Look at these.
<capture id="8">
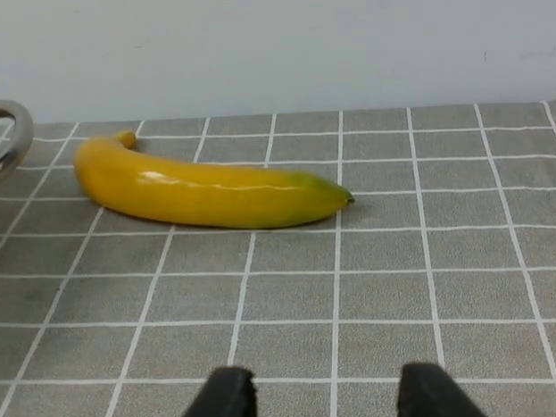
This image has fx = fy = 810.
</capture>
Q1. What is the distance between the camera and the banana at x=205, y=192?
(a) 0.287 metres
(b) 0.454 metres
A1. (b)

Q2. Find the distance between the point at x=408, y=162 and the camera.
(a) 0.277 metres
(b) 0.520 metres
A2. (b)

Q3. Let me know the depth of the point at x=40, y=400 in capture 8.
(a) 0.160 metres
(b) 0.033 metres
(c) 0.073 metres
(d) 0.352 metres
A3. (d)

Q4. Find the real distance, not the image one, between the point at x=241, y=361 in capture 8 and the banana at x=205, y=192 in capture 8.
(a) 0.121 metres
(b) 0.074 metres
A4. (a)

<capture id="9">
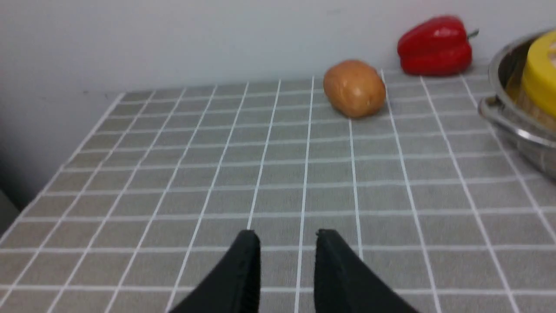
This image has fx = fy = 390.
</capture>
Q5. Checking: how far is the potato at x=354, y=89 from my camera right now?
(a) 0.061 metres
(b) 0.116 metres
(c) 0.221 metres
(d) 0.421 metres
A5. (d)

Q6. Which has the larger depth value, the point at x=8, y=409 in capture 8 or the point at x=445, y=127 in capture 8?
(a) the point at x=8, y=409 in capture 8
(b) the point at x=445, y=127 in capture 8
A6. (b)

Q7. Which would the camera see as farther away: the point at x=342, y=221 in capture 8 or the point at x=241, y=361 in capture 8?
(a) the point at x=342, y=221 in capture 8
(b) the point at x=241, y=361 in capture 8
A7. (a)

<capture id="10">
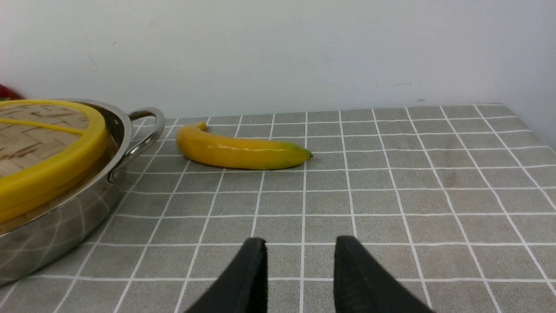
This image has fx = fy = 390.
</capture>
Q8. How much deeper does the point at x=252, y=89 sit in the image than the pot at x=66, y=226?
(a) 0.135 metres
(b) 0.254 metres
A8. (b)

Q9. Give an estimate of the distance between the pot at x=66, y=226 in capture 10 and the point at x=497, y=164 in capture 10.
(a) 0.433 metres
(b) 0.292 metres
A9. (a)

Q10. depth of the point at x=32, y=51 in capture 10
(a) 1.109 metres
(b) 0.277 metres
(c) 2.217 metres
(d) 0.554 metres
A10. (d)

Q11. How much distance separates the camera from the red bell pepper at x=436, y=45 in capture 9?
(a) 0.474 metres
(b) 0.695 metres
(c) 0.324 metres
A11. (a)

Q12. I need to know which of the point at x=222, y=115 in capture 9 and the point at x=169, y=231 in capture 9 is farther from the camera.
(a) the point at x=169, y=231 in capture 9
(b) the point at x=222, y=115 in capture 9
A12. (b)

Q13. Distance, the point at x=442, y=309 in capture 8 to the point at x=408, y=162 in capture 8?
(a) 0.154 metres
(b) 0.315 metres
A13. (a)

